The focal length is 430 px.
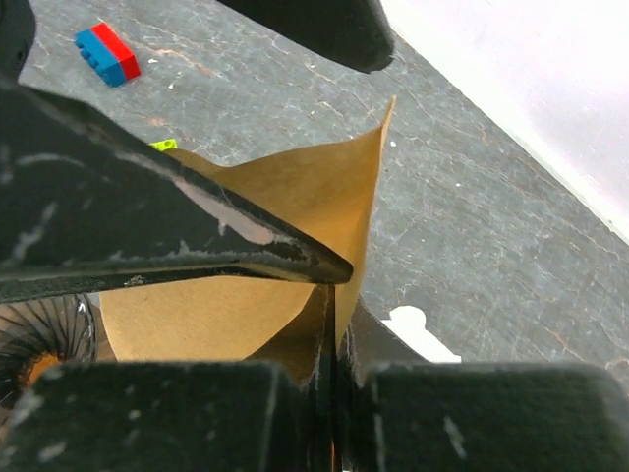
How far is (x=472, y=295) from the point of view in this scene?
0.473 metres

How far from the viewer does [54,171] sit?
0.137 ft

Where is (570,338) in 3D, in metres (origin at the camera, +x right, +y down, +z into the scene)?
(0.293, 0.118, 0.465)

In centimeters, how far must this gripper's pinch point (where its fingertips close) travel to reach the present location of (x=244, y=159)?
38.7

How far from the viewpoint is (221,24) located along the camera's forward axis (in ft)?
1.945

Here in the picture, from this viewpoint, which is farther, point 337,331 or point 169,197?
point 337,331

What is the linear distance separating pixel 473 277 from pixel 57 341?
0.403m

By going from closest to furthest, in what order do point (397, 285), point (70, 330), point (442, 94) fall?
point (70, 330), point (397, 285), point (442, 94)

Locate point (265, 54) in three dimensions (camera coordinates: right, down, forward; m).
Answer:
(-0.065, -0.245, 0.580)

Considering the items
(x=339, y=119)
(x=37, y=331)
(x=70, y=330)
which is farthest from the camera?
(x=339, y=119)

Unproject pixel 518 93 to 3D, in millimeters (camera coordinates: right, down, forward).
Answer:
(278, -194, 560)

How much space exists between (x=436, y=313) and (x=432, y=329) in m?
0.020

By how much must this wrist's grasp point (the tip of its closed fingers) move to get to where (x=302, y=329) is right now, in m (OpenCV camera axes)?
(-0.011, 0.004, -0.054)

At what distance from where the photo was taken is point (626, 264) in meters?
0.513

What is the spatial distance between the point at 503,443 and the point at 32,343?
1.060 ft

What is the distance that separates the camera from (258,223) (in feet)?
0.234

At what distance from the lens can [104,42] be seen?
0.516m

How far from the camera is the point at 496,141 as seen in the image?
22.35 inches

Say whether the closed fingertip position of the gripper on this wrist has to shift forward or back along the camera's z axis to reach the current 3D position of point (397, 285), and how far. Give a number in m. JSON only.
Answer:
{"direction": "forward", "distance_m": 0.318}

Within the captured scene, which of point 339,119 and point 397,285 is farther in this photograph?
point 339,119

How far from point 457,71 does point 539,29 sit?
126 millimetres

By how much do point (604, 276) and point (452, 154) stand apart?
0.242m

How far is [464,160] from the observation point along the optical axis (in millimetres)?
547

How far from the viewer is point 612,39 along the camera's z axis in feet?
1.440

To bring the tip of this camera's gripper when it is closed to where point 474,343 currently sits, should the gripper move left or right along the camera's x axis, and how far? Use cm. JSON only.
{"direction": "right", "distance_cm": 16.6}

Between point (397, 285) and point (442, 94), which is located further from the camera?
point (442, 94)
